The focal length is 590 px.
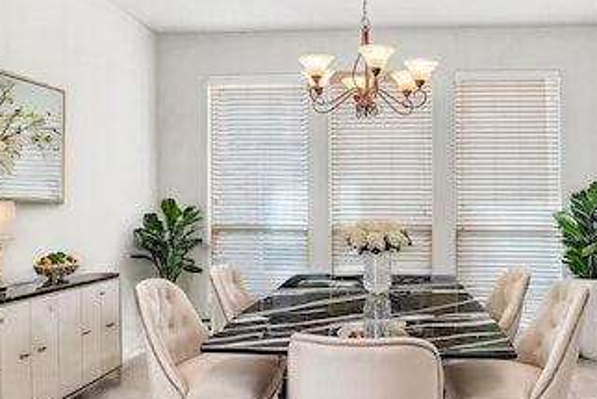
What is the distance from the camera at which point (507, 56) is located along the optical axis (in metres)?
5.28

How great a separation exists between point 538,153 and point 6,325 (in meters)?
4.41

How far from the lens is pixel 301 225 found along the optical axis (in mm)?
5643

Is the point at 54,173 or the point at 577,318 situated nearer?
the point at 577,318

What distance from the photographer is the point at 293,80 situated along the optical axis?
563 cm

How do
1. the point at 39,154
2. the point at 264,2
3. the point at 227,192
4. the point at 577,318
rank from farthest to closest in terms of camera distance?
the point at 227,192
the point at 264,2
the point at 39,154
the point at 577,318

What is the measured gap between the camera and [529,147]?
17.4 feet

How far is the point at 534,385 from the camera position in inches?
95.3

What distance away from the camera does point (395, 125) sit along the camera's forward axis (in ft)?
18.0

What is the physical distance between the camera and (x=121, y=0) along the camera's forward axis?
4950mm

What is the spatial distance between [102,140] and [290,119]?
5.55 ft

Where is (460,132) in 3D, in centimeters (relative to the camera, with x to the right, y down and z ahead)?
(152, -62, 537)

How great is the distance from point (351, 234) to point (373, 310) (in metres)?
0.37

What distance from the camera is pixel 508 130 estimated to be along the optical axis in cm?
531

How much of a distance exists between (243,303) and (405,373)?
2.05m

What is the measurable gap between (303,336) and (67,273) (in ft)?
8.21

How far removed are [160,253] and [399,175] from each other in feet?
7.44

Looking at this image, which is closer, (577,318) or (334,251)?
(577,318)

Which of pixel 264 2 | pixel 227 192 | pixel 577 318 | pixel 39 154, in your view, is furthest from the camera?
pixel 227 192

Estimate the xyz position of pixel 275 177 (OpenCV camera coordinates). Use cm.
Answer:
(-20, -21, 571)

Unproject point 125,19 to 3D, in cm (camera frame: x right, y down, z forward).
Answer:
(-145, -153, 525)

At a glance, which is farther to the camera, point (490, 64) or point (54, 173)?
point (490, 64)

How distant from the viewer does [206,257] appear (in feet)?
19.0
